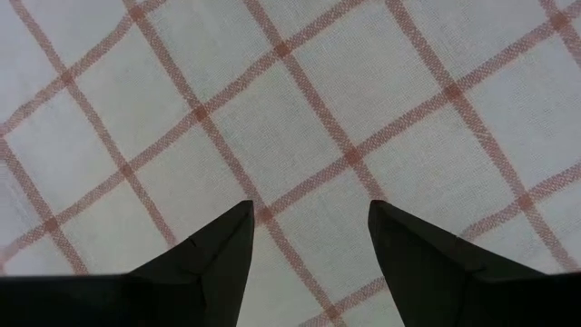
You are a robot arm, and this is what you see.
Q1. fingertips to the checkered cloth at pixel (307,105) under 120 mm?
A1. yes

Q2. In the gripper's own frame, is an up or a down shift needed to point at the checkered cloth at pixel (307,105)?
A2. up

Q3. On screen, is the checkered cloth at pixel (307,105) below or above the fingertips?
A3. above

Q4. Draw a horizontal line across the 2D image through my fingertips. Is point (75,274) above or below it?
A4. below

